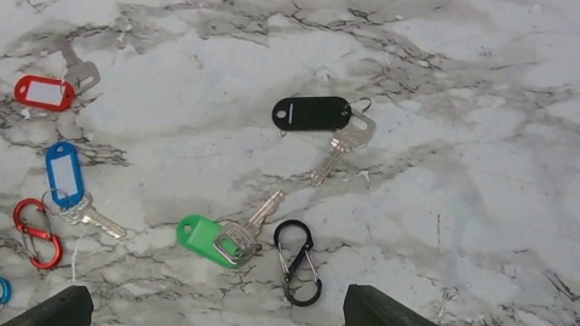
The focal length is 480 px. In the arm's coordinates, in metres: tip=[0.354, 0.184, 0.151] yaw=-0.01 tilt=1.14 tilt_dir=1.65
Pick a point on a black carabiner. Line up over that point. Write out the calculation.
Black carabiner: at (298, 261)
Spot straight below the gripper: (269, 323)
Error right in the picture ≈ 0.019 m
Error up in the picture ≈ 0.035 m
Picture right, in the arm's axes = (cos(yaw), sin(yaw)) = (cos(-0.01), sin(-0.01)) = (1.000, -0.010)
Picture up, in the arm's axes = (-sin(yaw), cos(yaw)) = (0.010, 1.000)
Move = error right × picture right + error up × picture up = 0.019 × (1.000, -0.010) + 0.035 × (0.010, 1.000) = (0.019, 0.035) m
New position = tip + move = (0.354, 0.184) + (0.019, 0.035) = (0.373, 0.219) m
Length of the move = √(0.019² + 0.035²) = 0.040 m
Lined up to begin with (within 0.02 m)? 0.040 ≥ 0.02, so no
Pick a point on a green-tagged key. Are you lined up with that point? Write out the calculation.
Green-tagged key: at (210, 238)
Spot straight below the gripper: (269, 323)
Error right in the picture ≈ -0.035 m
Error up in the picture ≈ 0.053 m
Picture right, in the arm's axes = (cos(yaw), sin(yaw)) = (cos(-0.01), sin(-0.01)) = (1.000, -0.010)
Picture up, in the arm's axes = (-sin(yaw), cos(yaw)) = (0.010, 1.000)
Move = error right × picture right + error up × picture up = -0.035 × (1.000, -0.010) + 0.053 × (0.010, 1.000) = (-0.034, 0.053) m
New position = tip + move = (0.354, 0.184) + (-0.034, 0.053) = (0.320, 0.237) m
Length of the move = √((-0.034)² + 0.053²) = 0.063 m
Lined up (within 0.02 m)? 0.063 ≥ 0.02, so no
